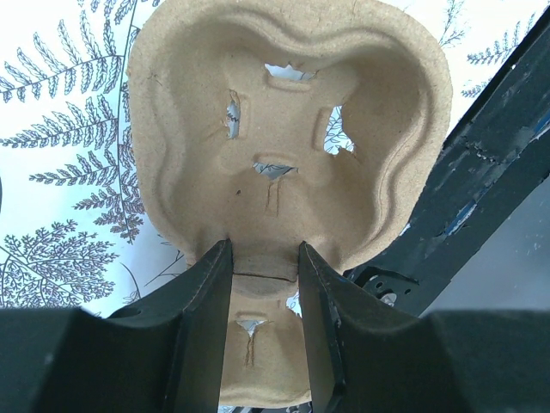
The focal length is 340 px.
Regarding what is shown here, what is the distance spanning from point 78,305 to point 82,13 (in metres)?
0.144

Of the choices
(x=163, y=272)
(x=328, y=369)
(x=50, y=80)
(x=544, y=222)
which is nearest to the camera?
(x=328, y=369)

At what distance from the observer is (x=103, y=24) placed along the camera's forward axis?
0.120 m

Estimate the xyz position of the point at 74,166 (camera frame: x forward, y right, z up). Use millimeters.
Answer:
(143, -83, 18)

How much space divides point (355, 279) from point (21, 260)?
0.217 m

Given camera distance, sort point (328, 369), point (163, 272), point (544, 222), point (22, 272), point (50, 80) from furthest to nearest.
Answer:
point (544, 222) → point (163, 272) → point (22, 272) → point (50, 80) → point (328, 369)

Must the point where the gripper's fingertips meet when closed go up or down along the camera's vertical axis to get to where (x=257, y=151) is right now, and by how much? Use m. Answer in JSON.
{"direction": "up", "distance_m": 0.044}

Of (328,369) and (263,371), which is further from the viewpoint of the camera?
(263,371)

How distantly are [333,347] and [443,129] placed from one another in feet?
0.247

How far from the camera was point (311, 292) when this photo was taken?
4.02 inches

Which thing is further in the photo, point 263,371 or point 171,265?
point 171,265

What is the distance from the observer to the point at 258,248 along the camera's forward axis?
0.146 metres

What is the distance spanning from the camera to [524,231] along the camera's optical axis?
31.7 centimetres

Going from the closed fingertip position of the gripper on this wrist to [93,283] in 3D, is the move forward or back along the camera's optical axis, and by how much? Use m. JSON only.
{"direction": "forward", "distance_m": 0.030}

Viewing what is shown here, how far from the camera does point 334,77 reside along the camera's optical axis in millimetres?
126

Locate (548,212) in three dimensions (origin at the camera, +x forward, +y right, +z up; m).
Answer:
(0.312, 0.263, -0.002)

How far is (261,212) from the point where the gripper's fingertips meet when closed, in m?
0.017

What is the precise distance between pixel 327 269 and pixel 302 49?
0.066 meters

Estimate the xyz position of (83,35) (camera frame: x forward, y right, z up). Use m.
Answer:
(0.120, -0.066, 0.062)

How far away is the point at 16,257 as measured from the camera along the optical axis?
0.512 feet

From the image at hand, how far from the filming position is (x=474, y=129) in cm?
21.9

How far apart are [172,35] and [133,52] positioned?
0.037 feet

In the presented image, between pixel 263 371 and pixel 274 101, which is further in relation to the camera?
pixel 263 371

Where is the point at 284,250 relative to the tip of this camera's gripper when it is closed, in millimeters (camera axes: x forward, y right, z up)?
(-3, 8, 0)

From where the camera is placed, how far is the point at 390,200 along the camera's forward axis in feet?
0.399

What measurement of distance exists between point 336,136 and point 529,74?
0.139 meters

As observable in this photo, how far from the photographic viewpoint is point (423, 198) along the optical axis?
0.241 meters
